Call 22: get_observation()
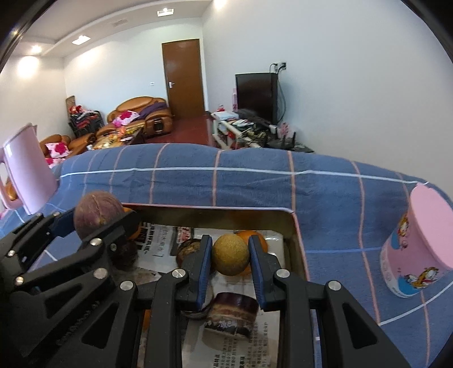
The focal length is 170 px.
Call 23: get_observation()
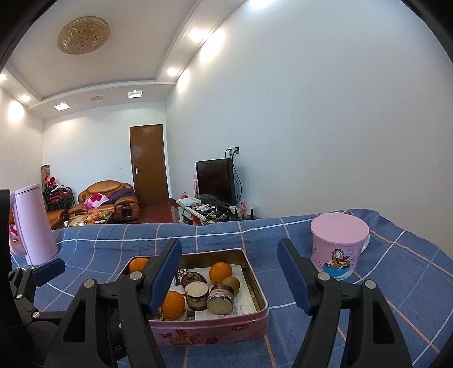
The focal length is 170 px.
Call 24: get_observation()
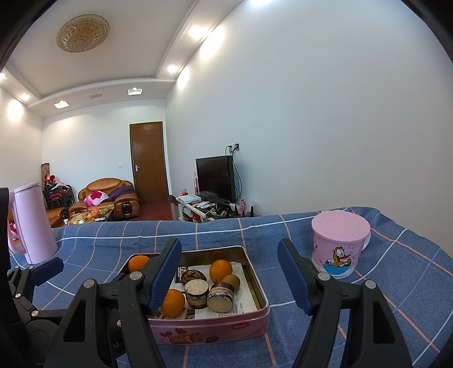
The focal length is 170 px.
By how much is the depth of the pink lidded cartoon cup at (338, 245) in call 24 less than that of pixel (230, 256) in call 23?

88 mm

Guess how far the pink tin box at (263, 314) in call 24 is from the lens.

142 mm

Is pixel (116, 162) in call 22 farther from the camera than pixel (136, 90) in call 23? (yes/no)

no

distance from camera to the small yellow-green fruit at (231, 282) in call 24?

222 mm

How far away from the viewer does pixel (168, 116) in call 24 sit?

3750 mm

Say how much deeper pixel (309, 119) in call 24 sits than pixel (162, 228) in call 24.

598 mm

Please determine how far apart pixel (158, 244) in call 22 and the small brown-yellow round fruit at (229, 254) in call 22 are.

111 mm

